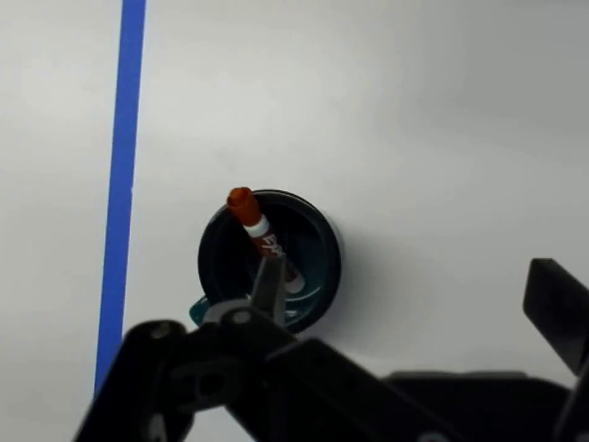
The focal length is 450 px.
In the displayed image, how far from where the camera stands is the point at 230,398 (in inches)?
4.61

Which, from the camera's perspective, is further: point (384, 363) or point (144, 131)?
point (144, 131)

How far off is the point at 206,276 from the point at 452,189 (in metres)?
0.217

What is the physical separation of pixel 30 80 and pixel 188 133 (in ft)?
0.561

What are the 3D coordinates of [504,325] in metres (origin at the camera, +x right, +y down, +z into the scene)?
(0.178, 0.089, 0.371)

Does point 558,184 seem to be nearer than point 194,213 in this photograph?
Yes

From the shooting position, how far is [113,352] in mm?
435

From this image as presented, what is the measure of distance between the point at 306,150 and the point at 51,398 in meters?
0.340

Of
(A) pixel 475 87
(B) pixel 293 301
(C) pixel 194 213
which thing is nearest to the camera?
(B) pixel 293 301

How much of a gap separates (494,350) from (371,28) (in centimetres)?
29.9

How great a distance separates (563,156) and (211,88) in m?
0.314

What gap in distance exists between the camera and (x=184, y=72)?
42.7 cm

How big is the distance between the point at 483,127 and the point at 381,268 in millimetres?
149

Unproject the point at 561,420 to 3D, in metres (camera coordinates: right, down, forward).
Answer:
(0.044, 0.033, 0.072)

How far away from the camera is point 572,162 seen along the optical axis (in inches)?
14.34

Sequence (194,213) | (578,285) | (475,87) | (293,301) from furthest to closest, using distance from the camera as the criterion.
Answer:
(194,213), (475,87), (293,301), (578,285)

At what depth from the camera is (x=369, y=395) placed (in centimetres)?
8.1

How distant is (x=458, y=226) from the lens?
0.380 metres

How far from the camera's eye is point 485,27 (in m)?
0.378

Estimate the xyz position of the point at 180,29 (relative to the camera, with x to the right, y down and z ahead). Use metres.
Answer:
(-0.106, -0.179, 0.428)

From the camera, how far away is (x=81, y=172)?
0.444 meters

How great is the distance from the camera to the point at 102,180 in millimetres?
440
